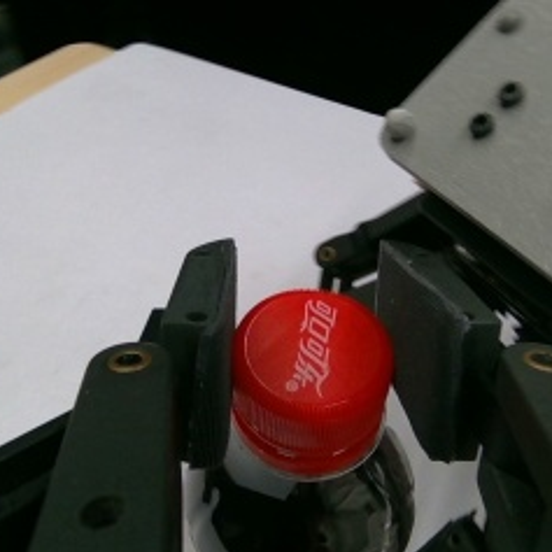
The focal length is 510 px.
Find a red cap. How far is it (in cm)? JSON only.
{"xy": [310, 369], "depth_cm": 9.1}
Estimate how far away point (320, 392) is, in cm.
8.8
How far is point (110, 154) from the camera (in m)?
0.441
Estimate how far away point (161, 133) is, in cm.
46.7
